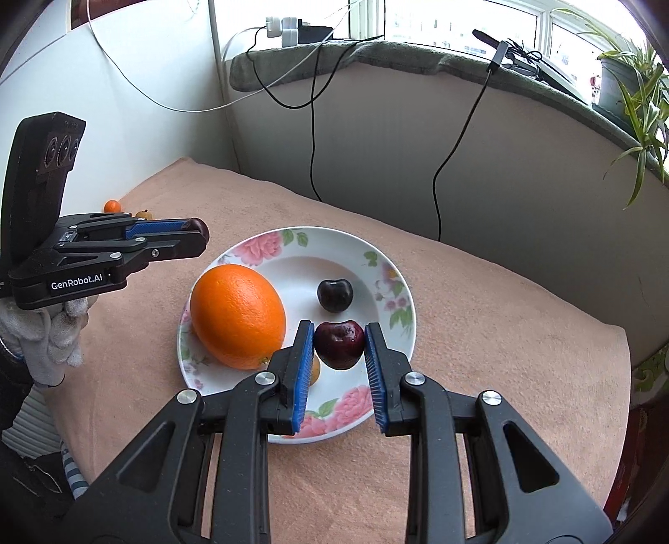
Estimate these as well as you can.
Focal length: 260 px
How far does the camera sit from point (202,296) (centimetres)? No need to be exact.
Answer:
15cm
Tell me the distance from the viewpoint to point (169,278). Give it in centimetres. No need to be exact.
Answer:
24cm
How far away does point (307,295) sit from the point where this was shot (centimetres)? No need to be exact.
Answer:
22cm
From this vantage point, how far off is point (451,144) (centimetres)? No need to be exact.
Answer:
30cm
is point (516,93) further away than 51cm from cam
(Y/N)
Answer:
N
